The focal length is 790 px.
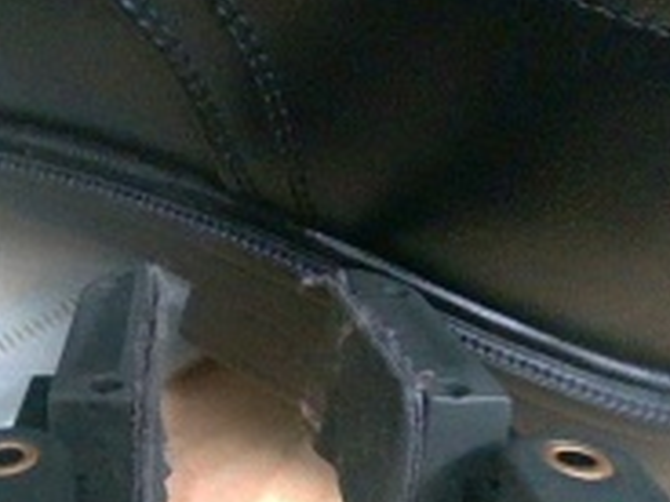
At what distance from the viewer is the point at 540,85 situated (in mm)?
93

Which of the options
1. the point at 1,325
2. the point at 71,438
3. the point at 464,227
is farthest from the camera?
the point at 1,325

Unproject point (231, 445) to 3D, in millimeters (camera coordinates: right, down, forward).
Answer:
(-21, 39, 155)

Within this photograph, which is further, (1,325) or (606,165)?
(1,325)

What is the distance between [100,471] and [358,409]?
0.031 metres

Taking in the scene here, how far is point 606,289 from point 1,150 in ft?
0.261

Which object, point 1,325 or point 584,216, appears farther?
point 1,325

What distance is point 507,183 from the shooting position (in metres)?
0.103

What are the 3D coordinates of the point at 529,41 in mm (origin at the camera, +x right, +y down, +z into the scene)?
(20, -22, 91)

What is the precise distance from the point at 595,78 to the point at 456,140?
1.6 cm

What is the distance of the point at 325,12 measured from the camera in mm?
94

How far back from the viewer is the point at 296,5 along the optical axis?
9.4 centimetres

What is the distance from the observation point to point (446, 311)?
0.102 meters

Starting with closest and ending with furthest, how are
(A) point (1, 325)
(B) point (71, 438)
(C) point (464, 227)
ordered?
(B) point (71, 438) → (C) point (464, 227) → (A) point (1, 325)

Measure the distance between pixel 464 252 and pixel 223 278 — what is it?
3.0 centimetres

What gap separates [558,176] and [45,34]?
68 mm

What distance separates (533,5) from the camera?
0.088 meters

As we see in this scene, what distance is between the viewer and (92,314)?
88mm

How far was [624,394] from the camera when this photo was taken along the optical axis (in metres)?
0.103

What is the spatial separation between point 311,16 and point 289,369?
46 millimetres

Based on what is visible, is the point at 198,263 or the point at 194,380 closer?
the point at 198,263

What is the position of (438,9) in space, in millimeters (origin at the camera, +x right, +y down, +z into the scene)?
(10, -26, 90)

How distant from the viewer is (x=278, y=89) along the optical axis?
3.63 inches
